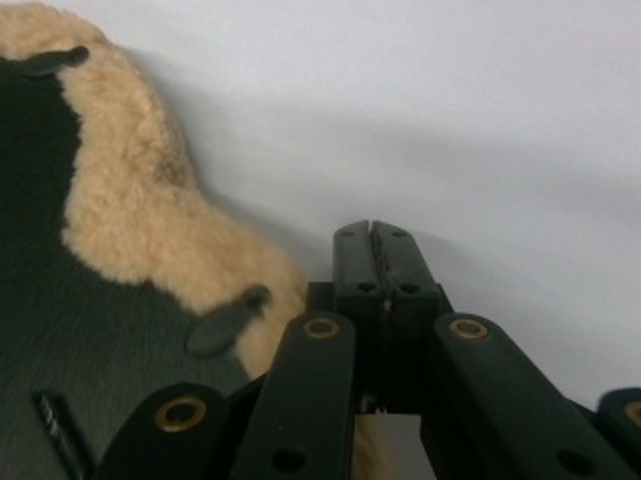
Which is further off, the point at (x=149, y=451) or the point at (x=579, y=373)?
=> point at (x=579, y=373)
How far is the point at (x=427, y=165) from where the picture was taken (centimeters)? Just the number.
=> 13.0
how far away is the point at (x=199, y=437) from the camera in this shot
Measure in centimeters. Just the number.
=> 5.3
